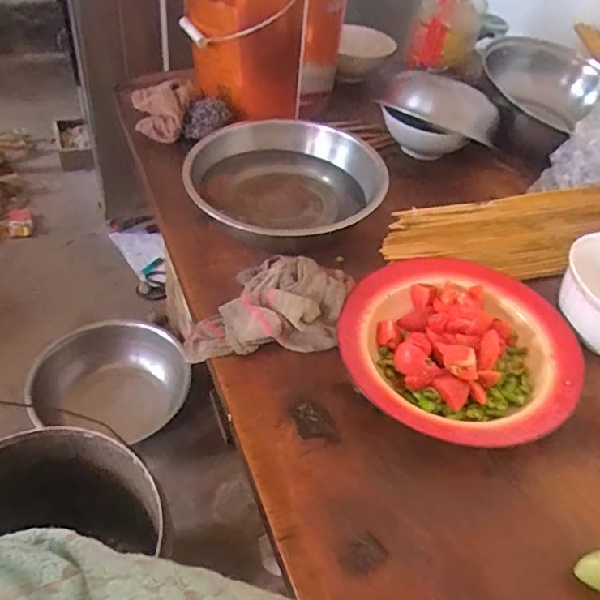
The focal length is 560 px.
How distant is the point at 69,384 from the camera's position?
1232 mm

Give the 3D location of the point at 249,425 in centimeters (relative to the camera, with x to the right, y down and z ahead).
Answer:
(-4.6, 11.4, 50.9)

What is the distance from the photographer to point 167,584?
0.930ft

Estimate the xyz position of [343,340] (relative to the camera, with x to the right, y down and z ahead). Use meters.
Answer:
(0.043, 0.040, 0.546)

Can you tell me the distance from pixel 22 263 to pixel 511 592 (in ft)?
4.45

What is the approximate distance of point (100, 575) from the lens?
264 mm

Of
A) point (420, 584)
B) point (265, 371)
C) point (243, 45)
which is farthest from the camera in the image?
point (243, 45)

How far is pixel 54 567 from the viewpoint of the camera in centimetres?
26.0

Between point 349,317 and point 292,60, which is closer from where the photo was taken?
point 349,317

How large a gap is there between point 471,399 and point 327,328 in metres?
0.15

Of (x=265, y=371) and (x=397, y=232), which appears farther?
(x=397, y=232)

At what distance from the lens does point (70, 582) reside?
260 mm

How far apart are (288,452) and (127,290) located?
991mm

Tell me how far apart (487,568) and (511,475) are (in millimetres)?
85

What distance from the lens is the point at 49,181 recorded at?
1538 millimetres

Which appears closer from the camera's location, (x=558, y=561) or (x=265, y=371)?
(x=558, y=561)

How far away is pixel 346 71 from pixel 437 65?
0.15 m

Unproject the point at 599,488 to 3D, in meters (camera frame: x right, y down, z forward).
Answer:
(0.257, 0.162, 0.478)

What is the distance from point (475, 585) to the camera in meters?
0.41

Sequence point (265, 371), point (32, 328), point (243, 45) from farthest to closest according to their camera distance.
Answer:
point (32, 328) > point (243, 45) > point (265, 371)

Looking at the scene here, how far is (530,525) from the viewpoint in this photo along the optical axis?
0.45 metres

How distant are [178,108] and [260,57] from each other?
0.14 m

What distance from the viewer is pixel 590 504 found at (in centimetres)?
46.7
